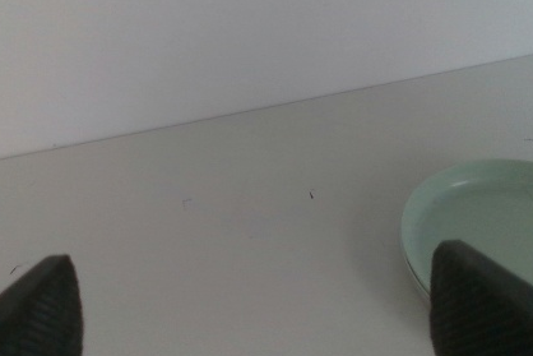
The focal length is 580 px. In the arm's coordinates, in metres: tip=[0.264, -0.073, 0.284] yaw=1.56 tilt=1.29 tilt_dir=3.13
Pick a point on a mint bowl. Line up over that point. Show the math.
Mint bowl: at (528, 234)
Where the gripper would land: below the picture
Error right in the picture ≈ 0.239 m
Error up in the picture ≈ 0.268 m
Picture right, in the arm's axes = (cos(yaw), sin(yaw)) = (cos(1.56), sin(1.56)) = (0.011, 1.000)
Picture up, in the arm's axes = (-sin(yaw), cos(yaw)) = (-1.000, 0.011)
Move = error right × picture right + error up × picture up = 0.239 × (0.011, 1.000) + 0.268 × (-1.000, 0.011) = (-0.265, 0.242) m
Target = tip + move = (0.264, -0.073) + (-0.265, 0.242) = (-0.001, 0.169) m
Distance to move = √((-0.265)² + 0.242²) = 0.359 m
Lined up before the move (within 0.02 m)? 0.359 ≥ 0.02, so no
